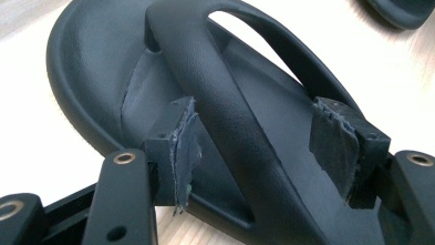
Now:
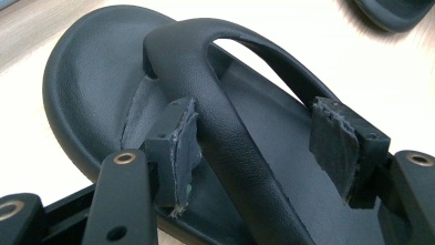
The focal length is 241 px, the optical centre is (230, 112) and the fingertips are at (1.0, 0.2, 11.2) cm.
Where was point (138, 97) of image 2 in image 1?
[139, 68]
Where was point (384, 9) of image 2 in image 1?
[397, 7]
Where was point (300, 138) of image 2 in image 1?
[297, 116]
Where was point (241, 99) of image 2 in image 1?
[239, 74]
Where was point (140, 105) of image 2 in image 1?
[140, 76]
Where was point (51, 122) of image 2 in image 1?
[54, 87]
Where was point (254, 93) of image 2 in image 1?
[250, 69]
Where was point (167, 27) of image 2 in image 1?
out of view
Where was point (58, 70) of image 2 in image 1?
[61, 39]
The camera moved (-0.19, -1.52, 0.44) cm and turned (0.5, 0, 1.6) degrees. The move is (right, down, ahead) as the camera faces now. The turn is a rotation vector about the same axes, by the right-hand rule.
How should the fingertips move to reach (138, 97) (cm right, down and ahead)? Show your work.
In image 1: (139, 68)
Lens distortion: small
Without the rotation = (139, 68) rotated by (-0.5, 0, -1.6) degrees = (138, 73)
Disparity in y = 73 − 97 = -24 px
Pixels from centre = 73 − 112 = -39 px
Depth = (focal length × move down − pixels from centre × move ahead) ÷ disparity = (241 × (-1.52) − (-39) × 0.44) ÷ (-24) = (-366.32 − (-17.16)) ÷ (-24) = -349.16 ÷ (-24) = 14.5 cm
Right of the camera = (x − centre x) × depth ÷ focal length = (138 − 230) × 14.5 ÷ 241 = -5.5 cm
Down from the camera = (y − centre y) × depth ÷ focal length = (97 − 112) × 14.5 ÷ 241 = -0.9 cm
Offset = (right, down, depth) − fingertips = (-5.5, -0.9, 14.5) − (1.0, 0.2, 11.2) = (-6.5, -1.1, 3.3) cm
Between the fingers? no
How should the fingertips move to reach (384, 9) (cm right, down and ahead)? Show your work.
In image 1: (397, 7)
Lens distortion: small
Without the rotation = (397, 7) rotated by (-0.5, 0, -1.6) degrees = (393, 5)
Disparity in x = 393 − 384 = 9 px, too small to triangulate
Depth by eye ≈ 23.5 cm
Right of the camera ≈ 15.2 cm
Down from the camera ≈ -10.1 cm
Offset = (right, down, depth) − fingertips = (15.2, -10.1, 23.5) − (1.0, 0.2, 11.2) = (14.2, -10.3, 12.3) cm
Between the fingers? no
